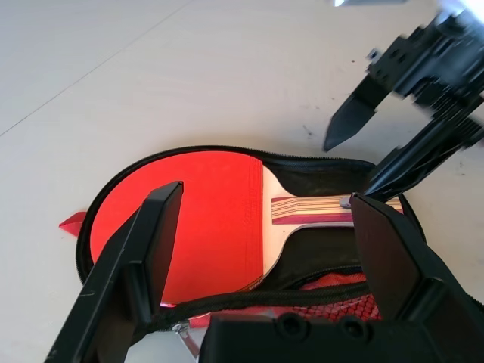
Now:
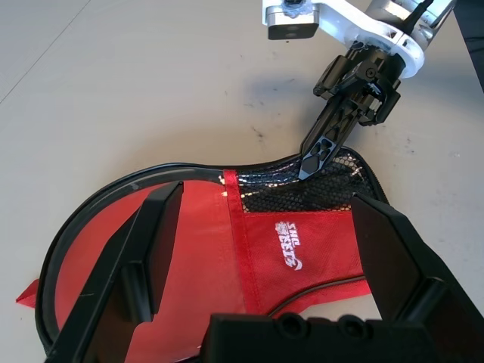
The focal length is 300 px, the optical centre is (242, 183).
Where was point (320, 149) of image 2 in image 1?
moved
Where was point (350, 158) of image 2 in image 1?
moved
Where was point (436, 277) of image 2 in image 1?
on the gripper
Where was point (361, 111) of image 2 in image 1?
moved
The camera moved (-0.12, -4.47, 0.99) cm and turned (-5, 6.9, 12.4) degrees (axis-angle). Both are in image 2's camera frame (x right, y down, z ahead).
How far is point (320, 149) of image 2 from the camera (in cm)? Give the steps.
Same point in image 1: it moved, so can't triangulate
Estimated depth ≈ 25.2 cm
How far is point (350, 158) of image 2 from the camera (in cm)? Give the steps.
Same point in image 1: it moved, so can't triangulate
Estimated depth ≈ 26.7 cm
